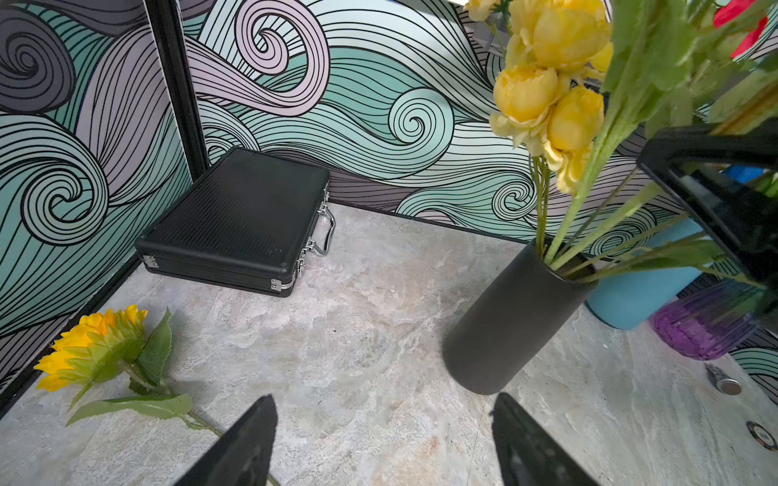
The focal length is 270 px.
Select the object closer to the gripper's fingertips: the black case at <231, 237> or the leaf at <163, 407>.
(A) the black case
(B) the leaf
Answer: B
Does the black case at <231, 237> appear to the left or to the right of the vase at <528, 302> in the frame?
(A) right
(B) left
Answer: B
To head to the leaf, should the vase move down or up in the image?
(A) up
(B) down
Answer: B
